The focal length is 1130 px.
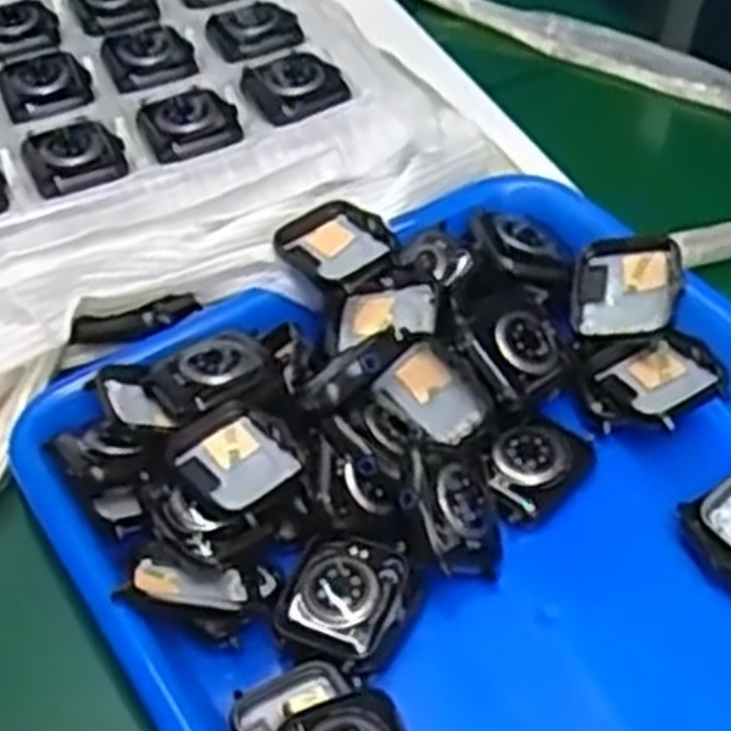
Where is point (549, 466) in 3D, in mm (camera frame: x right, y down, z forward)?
(63, 35, 397)

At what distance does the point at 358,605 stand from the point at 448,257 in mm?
150

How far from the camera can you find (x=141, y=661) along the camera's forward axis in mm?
343

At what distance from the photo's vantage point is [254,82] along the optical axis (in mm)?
505

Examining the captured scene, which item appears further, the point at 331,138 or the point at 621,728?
the point at 331,138

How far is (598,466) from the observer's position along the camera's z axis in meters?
0.404

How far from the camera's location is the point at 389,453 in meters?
0.371

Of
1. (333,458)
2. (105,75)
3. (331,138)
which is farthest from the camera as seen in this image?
(105,75)

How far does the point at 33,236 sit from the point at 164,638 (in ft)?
0.574

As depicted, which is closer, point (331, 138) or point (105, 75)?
point (331, 138)

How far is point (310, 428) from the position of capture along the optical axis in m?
0.375

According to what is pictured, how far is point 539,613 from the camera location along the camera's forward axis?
372 mm

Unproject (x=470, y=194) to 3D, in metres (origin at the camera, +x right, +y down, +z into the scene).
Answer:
(0.042, -0.069, 0.474)

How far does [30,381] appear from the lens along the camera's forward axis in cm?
41.7

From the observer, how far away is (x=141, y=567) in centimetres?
36.9

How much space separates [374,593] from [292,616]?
2.7 cm

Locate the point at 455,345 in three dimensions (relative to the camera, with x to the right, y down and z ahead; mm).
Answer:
(31, -7, 405)

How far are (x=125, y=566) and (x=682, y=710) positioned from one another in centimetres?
18.2

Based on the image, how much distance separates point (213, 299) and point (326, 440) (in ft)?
0.341

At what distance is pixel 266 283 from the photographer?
44.7cm

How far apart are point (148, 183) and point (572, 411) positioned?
18.7 centimetres

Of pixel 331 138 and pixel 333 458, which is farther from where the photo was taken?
pixel 331 138

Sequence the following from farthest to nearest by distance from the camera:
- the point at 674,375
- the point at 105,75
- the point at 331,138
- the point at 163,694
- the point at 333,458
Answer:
the point at 105,75
the point at 331,138
the point at 674,375
the point at 333,458
the point at 163,694
